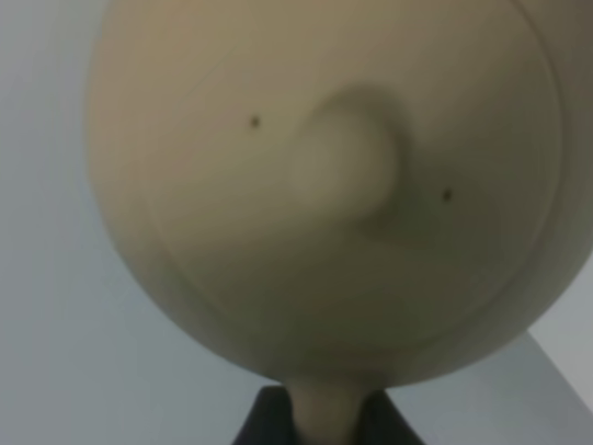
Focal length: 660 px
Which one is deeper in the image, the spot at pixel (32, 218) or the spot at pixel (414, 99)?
the spot at pixel (32, 218)
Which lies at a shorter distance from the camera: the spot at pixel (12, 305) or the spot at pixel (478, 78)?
the spot at pixel (478, 78)
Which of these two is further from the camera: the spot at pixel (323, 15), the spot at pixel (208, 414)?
the spot at pixel (208, 414)
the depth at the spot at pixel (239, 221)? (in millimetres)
roughly 92 mm
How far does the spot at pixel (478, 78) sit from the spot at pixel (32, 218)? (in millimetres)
roughly 181 mm
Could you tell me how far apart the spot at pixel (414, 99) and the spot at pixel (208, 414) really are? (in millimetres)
roughly 198 mm
